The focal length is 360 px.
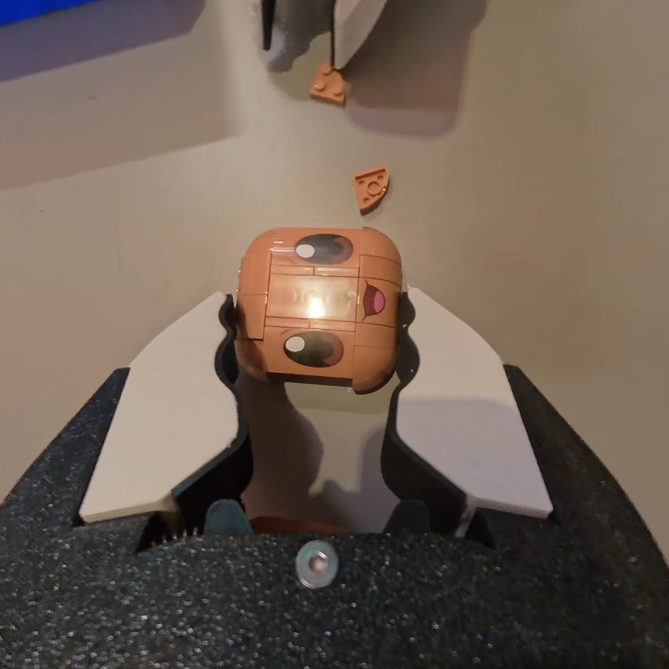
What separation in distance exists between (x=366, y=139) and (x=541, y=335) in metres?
0.109

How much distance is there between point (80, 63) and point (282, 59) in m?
0.103

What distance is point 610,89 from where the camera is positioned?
149 millimetres

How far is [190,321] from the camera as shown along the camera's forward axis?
0.343 feet

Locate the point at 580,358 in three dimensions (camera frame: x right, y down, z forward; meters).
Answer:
(0.092, 0.008, 0.140)

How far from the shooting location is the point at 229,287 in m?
0.152

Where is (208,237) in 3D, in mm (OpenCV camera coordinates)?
(-56, -44, 155)

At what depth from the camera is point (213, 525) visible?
58 millimetres

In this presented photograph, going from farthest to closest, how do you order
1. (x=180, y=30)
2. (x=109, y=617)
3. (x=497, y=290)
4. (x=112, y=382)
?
1. (x=180, y=30)
2. (x=497, y=290)
3. (x=112, y=382)
4. (x=109, y=617)

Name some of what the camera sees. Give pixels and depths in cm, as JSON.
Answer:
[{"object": "table", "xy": [587, 192], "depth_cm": 14.6}]

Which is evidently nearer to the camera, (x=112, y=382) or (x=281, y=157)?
(x=112, y=382)

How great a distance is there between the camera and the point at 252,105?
159 mm

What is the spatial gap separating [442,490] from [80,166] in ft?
0.660

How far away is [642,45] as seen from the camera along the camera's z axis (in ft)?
0.491

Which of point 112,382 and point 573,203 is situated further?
point 573,203

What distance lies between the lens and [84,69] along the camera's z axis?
0.167 meters

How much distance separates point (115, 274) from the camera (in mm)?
156

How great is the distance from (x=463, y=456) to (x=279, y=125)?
0.155 metres
